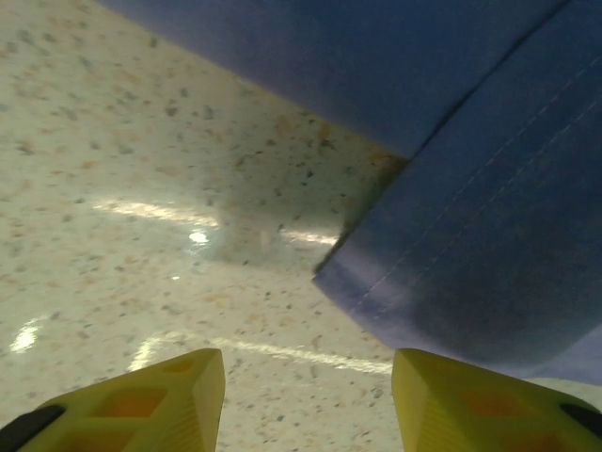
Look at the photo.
Query: what depth is the shirt @ <471, 235> at
Result: About 9.7 cm
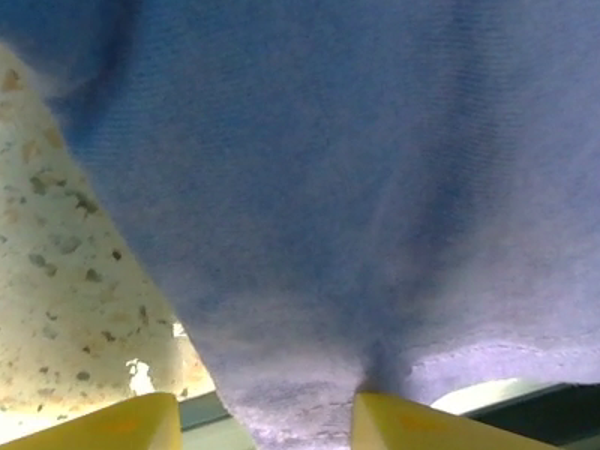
Query: what depth is the surface at <429, 284> at
Result: About 8.8 cm
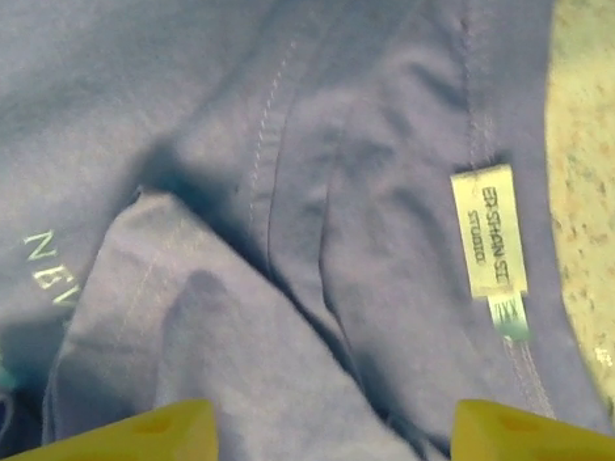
Query: what depth is the white neck label @ <487, 229> at
Result: About 15.2 cm
